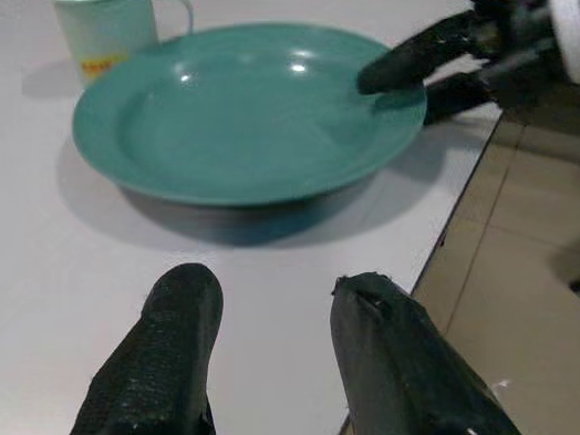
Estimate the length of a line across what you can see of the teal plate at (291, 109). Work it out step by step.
Physical size ≈ 21.9 cm
Edges: (75, 137), (424, 93)
Size in the image = √((424 - 75)² + (137 - 93)²) = 352 px
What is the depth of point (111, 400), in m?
0.061
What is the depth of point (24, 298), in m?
0.238
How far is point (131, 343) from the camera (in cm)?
7.0
